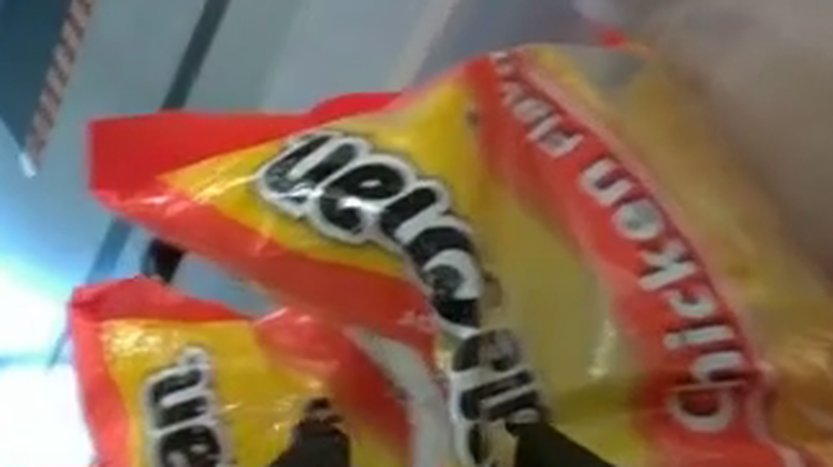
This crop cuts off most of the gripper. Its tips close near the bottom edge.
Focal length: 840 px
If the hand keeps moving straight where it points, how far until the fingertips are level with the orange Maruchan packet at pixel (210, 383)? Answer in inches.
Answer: around 1.4 inches
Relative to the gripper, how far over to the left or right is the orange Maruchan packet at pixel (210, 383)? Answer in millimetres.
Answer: left by 38 millimetres
